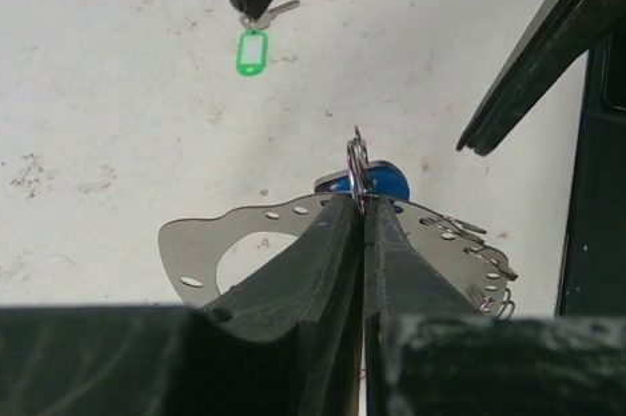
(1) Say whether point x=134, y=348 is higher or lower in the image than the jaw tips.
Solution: lower
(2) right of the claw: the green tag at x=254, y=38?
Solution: no
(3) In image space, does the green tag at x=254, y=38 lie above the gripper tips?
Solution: yes
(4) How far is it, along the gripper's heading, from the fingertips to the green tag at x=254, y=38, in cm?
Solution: 27.9 cm
